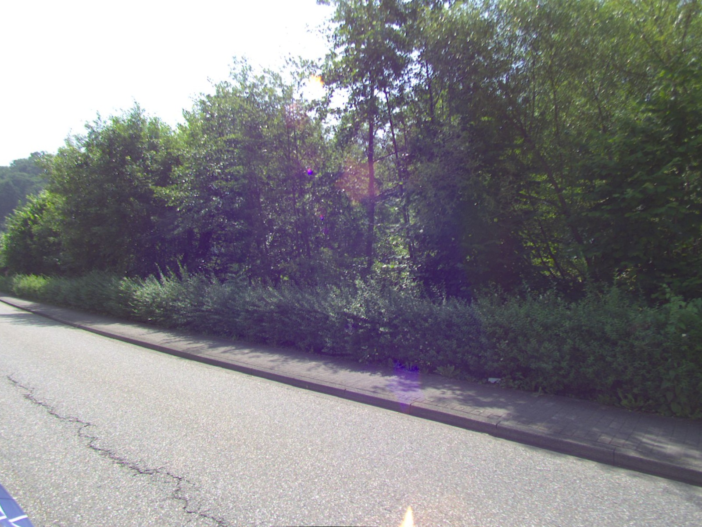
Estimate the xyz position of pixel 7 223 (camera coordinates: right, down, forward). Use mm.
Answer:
(-30760, -3486, 37756)

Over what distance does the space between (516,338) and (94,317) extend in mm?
16453

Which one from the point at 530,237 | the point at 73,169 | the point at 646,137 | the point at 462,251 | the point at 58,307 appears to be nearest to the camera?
the point at 646,137

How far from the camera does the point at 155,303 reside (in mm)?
12463

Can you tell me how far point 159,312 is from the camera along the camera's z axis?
1241 cm

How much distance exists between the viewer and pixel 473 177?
289 inches

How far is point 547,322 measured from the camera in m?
5.63

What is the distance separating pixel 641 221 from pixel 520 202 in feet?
7.37

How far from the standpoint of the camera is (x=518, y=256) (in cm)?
824

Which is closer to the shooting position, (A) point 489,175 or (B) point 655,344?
(B) point 655,344

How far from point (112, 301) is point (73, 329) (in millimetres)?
1401

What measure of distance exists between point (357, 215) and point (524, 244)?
21.3ft

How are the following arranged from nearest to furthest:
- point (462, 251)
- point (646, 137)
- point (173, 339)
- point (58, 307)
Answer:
point (646, 137)
point (462, 251)
point (173, 339)
point (58, 307)

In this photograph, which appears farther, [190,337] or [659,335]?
[190,337]

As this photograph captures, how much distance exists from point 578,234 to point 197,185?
39.6ft

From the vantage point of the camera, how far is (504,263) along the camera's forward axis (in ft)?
26.2

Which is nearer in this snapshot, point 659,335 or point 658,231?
point 659,335

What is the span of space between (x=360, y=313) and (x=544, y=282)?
4015mm

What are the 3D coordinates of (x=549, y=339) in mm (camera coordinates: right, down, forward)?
(2467, 916, 5576)

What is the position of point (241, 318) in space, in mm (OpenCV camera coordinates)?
(-2344, 1135, 9295)

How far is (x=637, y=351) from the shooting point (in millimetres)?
4899

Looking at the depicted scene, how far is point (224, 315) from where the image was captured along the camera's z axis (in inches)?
398

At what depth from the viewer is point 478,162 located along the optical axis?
27.2 ft
